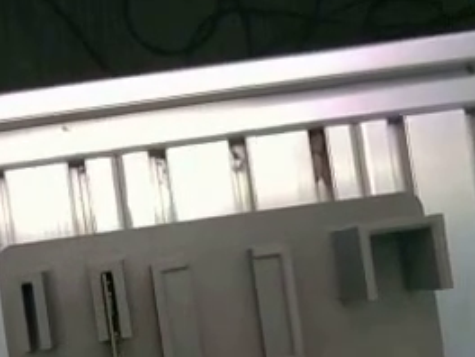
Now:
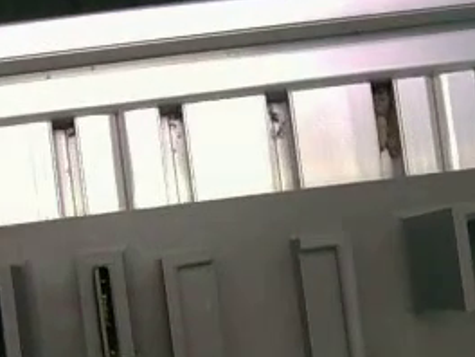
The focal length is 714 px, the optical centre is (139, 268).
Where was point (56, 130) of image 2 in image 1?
[71, 168]
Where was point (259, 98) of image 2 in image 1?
[224, 142]
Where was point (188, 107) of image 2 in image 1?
[170, 150]
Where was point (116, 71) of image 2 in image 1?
[115, 123]
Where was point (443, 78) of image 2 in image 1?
[362, 125]
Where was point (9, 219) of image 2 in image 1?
[38, 236]
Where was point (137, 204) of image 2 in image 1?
[133, 224]
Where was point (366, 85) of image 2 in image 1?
[304, 132]
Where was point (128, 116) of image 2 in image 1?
[125, 157]
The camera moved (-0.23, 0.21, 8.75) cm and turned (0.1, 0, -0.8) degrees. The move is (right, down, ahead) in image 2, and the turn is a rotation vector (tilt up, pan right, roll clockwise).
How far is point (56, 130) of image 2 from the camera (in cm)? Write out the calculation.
Same point in image 1: (71, 168)
Lens distortion: small
Corrected for the turn = (71, 168) rotated by (-0.1, 0, 0.8) degrees = (72, 168)
Parallax in y = 168 - 130 = 38 px
Pixels from centre = 168 - 268 = -100 px
Depth = (focal length × move down - pixels from centre × move ahead) / parallax = (714 × 0.21 - (-100) × 8.75) / 38 = (149.94 - (-875)) / 38 = 1024.94 / 38 = 27.0 cm
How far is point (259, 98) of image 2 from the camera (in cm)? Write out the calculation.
Same point in image 1: (224, 142)
Lens distortion: small
Corrected for the turn = (224, 142) rotated by (-0.1, 0, 0.8) degrees = (226, 144)
Parallax in y = 144 - 98 = 46 px
Pixels from centre = 144 - 268 = -124 px
Depth = (focal length × move down - pixels from centre × move ahead) / parallax = (714 × 0.21 - (-124) × 8.75) / 46 = (149.94 - (-1085)) / 46 = 1234.94 / 46 = 26.8 cm
